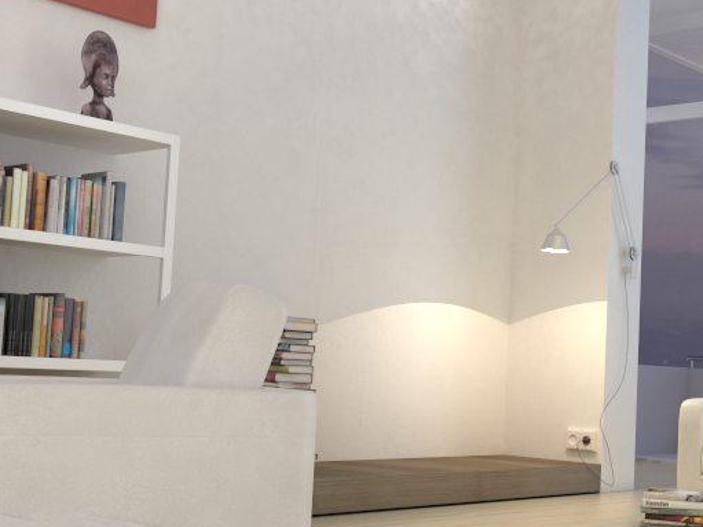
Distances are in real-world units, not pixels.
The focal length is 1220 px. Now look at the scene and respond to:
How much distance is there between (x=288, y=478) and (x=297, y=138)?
134 inches

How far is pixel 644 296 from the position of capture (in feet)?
43.0

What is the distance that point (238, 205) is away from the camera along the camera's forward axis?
233 inches

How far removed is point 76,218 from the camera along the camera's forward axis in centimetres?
483

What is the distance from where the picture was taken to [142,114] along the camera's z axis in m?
5.54

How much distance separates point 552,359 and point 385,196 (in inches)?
56.5

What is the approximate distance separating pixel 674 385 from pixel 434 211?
4.37 meters

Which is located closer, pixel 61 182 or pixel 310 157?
pixel 61 182

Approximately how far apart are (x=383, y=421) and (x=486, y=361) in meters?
0.93

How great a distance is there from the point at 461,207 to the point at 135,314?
2.30m

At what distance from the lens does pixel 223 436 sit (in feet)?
9.55

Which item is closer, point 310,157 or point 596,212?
point 310,157

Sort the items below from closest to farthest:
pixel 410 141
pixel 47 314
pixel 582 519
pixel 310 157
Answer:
pixel 47 314 < pixel 582 519 < pixel 310 157 < pixel 410 141

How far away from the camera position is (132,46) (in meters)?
5.51

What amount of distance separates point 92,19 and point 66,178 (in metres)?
0.91

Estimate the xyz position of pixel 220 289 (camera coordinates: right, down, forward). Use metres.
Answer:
(-0.33, 0.07, 3.16)

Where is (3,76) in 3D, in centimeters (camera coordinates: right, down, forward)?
(-139, -75, 508)

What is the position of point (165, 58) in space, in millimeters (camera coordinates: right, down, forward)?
(-831, -925, 5634)

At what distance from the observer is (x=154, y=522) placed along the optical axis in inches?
111

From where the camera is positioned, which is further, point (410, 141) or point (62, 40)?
point (410, 141)

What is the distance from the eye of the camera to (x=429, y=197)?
687 cm

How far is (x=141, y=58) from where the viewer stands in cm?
554

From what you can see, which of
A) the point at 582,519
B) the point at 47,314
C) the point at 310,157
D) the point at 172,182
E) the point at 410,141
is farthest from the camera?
the point at 410,141
